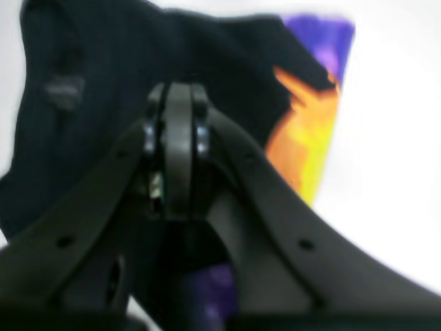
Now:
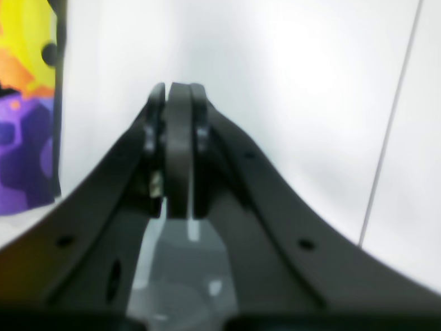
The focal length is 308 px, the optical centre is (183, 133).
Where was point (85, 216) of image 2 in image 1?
on the gripper
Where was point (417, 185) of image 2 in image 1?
out of view
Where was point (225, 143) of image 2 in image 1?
on the gripper
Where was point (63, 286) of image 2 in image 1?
on the gripper
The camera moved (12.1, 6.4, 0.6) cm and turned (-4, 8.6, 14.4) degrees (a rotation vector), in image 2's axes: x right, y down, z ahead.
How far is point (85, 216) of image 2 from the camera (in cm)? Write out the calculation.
In image 1: it moves with the camera, so can't triangulate
Estimated depth ≈ 6.4 cm
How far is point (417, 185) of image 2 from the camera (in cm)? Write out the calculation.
In image 1: out of view, so can't triangulate
Estimated depth ≈ 16.7 cm
